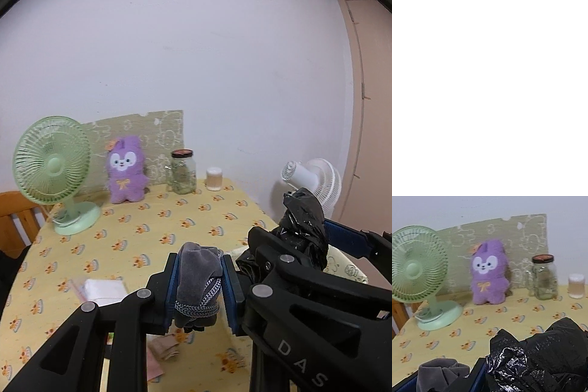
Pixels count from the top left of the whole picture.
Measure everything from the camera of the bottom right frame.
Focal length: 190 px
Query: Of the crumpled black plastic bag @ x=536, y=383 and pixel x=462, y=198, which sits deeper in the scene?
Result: Pixel x=462, y=198
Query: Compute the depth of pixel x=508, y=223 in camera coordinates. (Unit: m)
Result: Approximately 0.643 meters
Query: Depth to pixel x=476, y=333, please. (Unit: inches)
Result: Approximately 20.4 inches
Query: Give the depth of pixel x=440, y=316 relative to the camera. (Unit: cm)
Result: Approximately 61.4 centimeters
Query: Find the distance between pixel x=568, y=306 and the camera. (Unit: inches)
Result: Approximately 21.1 inches
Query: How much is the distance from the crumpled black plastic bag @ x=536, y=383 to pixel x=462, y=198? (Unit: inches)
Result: Approximately 27.1 inches
